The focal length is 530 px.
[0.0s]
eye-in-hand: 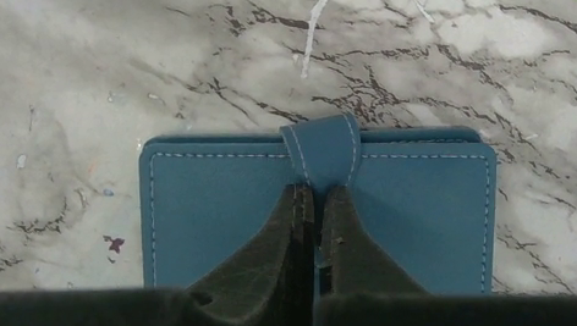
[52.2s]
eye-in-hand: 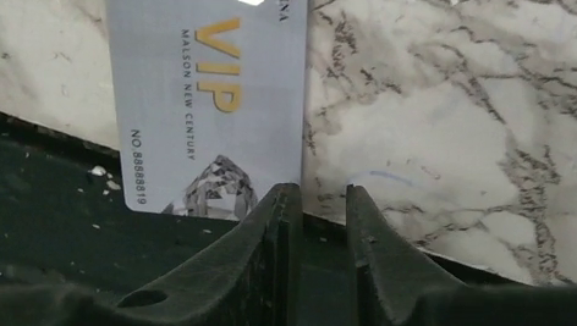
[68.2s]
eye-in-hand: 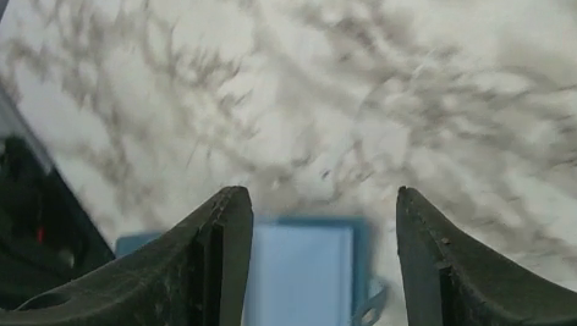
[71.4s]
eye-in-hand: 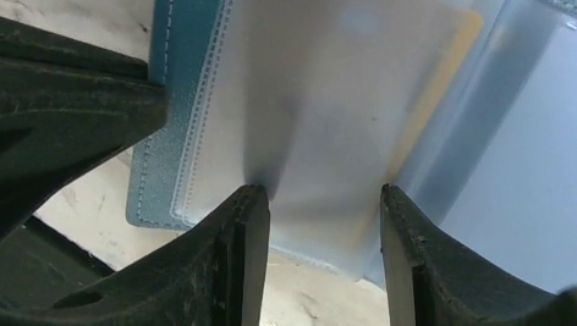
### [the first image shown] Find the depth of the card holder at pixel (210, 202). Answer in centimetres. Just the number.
15.9

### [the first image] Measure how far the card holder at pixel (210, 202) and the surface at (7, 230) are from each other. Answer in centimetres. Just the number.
7.1

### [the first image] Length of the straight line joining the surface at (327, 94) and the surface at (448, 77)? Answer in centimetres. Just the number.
3.8

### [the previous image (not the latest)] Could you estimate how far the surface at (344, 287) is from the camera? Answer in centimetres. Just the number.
35.4

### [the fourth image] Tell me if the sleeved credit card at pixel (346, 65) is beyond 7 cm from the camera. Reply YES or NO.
YES

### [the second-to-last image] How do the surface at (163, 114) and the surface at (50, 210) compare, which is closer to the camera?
surface at (163, 114)

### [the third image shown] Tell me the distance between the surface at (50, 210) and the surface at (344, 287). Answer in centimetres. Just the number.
37.5

